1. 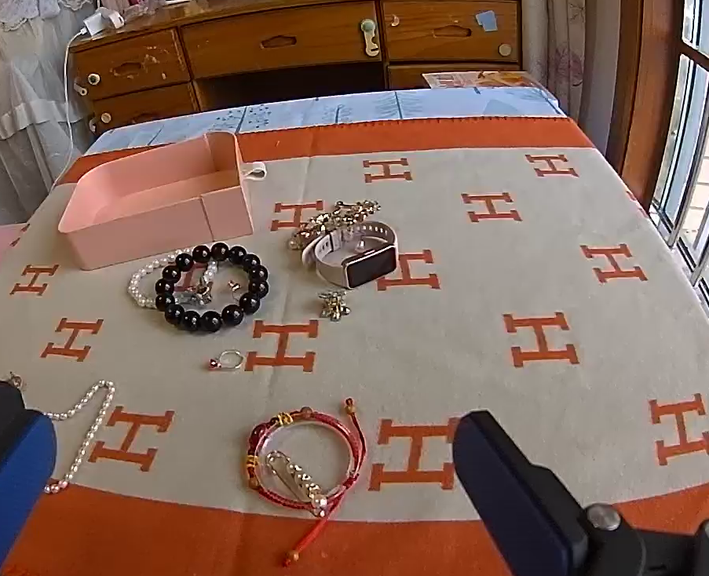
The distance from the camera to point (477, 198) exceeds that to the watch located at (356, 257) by 8 cm.
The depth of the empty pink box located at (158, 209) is 38 cm.
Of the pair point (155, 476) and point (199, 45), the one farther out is point (199, 45).
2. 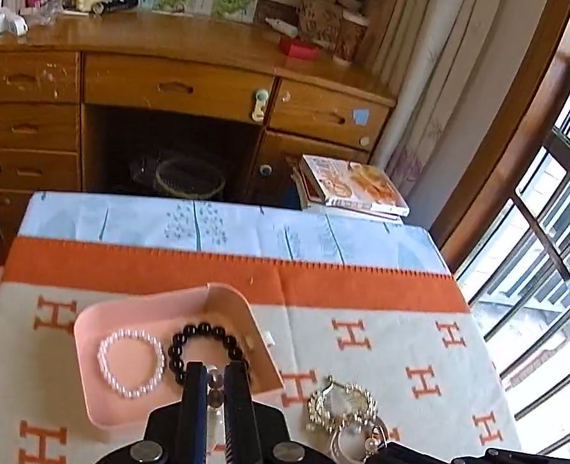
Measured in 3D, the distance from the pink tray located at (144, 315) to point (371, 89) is 91 cm.
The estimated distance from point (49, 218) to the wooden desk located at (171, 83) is 60 cm.
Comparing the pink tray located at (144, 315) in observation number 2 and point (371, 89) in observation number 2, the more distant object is point (371, 89) in observation number 2.
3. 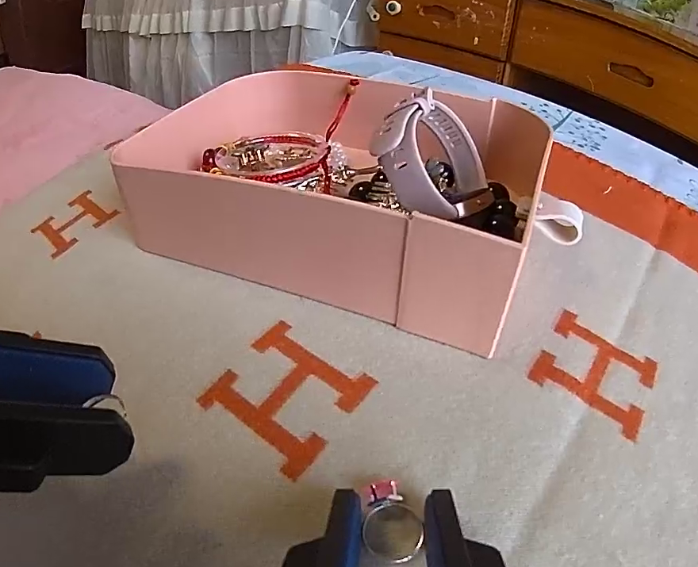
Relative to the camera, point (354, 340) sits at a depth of 17 cm.
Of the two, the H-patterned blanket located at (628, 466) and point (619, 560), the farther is the H-patterned blanket located at (628, 466).
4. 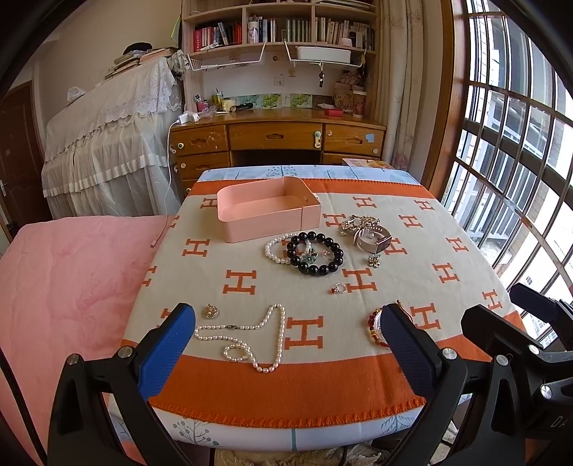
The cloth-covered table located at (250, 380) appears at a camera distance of 21 cm.
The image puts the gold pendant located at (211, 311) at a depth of 27 cm.
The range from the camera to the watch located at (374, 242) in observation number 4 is 37 cm.
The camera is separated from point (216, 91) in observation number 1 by 121 cm.
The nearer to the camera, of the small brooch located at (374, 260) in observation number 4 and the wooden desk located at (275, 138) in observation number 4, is the small brooch.
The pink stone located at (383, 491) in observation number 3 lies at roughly 12 cm from the camera.
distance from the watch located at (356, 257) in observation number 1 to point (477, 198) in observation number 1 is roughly 15 cm
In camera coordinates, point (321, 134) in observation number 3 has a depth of 28 cm.
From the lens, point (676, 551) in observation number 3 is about 11 cm away.
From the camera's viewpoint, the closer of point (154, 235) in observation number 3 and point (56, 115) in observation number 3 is point (154, 235) in observation number 3.
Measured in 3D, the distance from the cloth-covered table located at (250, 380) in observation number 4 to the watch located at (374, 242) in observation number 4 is 30 cm.
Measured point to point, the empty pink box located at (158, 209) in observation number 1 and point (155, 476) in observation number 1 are 22 cm apart.
